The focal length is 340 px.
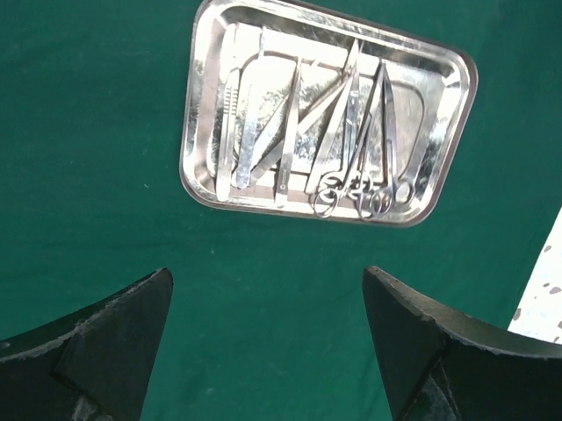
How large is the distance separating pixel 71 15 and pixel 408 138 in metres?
0.28

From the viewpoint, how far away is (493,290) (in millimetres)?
421

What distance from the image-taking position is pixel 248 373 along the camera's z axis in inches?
14.55

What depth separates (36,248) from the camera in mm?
270

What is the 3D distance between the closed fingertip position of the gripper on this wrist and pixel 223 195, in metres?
0.15

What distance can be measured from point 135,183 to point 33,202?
75mm

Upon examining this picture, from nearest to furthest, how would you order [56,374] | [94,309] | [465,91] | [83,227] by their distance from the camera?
[56,374] < [94,309] < [83,227] < [465,91]

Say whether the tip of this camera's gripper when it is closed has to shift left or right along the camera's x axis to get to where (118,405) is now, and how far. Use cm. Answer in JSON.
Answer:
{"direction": "left", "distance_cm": 4.0}

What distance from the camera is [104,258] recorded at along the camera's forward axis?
0.29 m

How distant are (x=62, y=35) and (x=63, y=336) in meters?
0.23

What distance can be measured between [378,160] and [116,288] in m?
0.26

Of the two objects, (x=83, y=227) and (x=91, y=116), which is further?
(x=83, y=227)

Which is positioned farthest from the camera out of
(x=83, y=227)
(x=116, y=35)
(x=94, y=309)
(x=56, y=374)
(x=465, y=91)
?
(x=465, y=91)

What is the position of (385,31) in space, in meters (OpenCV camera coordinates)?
(0.080, -0.149, 0.277)

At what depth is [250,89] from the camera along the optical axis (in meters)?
0.27

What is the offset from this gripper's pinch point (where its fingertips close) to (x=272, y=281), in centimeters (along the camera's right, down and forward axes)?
(-0.6, 4.3, 18.7)

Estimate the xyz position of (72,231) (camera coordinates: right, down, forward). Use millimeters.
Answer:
(-172, 14, 273)

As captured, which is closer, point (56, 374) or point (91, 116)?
point (56, 374)

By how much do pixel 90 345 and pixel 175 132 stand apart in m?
0.21

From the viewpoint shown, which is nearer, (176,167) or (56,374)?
(56,374)

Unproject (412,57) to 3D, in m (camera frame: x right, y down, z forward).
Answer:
(0.107, -0.133, 0.289)

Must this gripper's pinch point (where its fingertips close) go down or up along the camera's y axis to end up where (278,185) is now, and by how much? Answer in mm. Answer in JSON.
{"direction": "up", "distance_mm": 49}

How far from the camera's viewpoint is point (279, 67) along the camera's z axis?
26.7 cm

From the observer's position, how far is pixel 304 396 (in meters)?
0.40

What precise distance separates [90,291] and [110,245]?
0.05 metres

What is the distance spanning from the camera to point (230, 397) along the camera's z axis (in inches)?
14.80

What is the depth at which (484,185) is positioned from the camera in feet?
1.18
